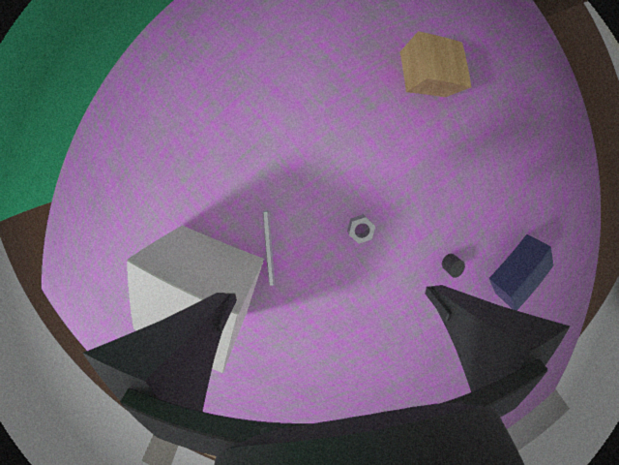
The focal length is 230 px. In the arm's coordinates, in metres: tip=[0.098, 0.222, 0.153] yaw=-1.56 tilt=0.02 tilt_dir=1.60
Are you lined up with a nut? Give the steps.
Nut: at (364, 234)
Going straight down, the gripper lands at: (325, 231)
Offset right in the picture ≈ 0.032 m
Offset up in the picture ≈ -0.002 m
Picture right, in the arm's axes = (cos(yaw), sin(yaw)) = (cos(-1.56), sin(-1.56)) = (0.011, -1.000)
Picture up, in the arm's axes = (-sin(yaw), cos(yaw)) = (1.000, 0.011)
Move = offset right × picture right + offset up × picture up = 0.032 × (0.011, -1.000) + (-0.002) × (1.000, 0.011) = (-0.002, -0.032) m
New position = tip + move = (0.098, 0.222) + (-0.002, -0.032) = (0.096, 0.190) m
Length of the move = √((-0.002)² + (-0.032)²) = 0.032 m
Lined up (within 0.02 m)? 0.032 ≥ 0.02, so no
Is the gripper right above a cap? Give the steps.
Cap: at (453, 265)
Going straight down, the gripper lands at: (325, 231)
Offset right in the picture ≈ 0.118 m
Offset up in the picture ≈ -0.029 m
Picture right, in the arm's axes = (cos(yaw), sin(yaw)) = (cos(-1.56), sin(-1.56)) = (0.011, -1.000)
Picture up, in the arm's axes = (-sin(yaw), cos(yaw)) = (1.000, 0.011)
Move = offset right × picture right + offset up × picture up = 0.118 × (0.011, -1.000) + (-0.029) × (1.000, 0.011) = (-0.028, -0.118) m
New position = tip + move = (0.098, 0.222) + (-0.028, -0.118) = (0.070, 0.104) m
Length of the move = √((-0.028)² + (-0.118)²) = 0.121 m
Lined up (within 0.02 m)? 0.121 ≥ 0.02, so no
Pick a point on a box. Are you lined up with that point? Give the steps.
Box: at (190, 280)
Going straight down, the gripper lands at: (325, 231)
Offset right in the picture ≈ -0.087 m
Offset up in the picture ≈ -0.009 m
Picture right, in the arm's axes = (cos(yaw), sin(yaw)) = (cos(-1.56), sin(-1.56)) = (0.011, -1.000)
Picture up, in the arm's axes = (-sin(yaw), cos(yaw)) = (1.000, 0.011)
Move = offset right × picture right + offset up × picture up = -0.087 × (0.011, -1.000) + (-0.009) × (1.000, 0.011) = (-0.010, 0.087) m
New position = tip + move = (0.098, 0.222) + (-0.010, 0.087) = (0.088, 0.309) m
Length of the move = √((-0.010)² + 0.087²) = 0.088 m
Lined up (within 0.02 m)? 0.088 ≥ 0.02, so no
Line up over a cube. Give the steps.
Cube: at (434, 65)
Going straight down, the gripper lands at: (325, 231)
Offset right in the picture ≈ 0.075 m
Offset up in the picture ≈ 0.128 m
Picture right, in the arm's axes = (cos(yaw), sin(yaw)) = (cos(-1.56), sin(-1.56)) = (0.011, -1.000)
Picture up, in the arm's axes = (-sin(yaw), cos(yaw)) = (1.000, 0.011)
Move = offset right × picture right + offset up × picture up = 0.075 × (0.011, -1.000) + 0.128 × (1.000, 0.011) = (0.129, -0.074) m
New position = tip + move = (0.098, 0.222) + (0.129, -0.074) = (0.227, 0.148) m
Length of the move = √(0.129² + (-0.074)²) = 0.149 m
Lined up to begin with (within 0.02 m)? 0.149 ≥ 0.02, so no
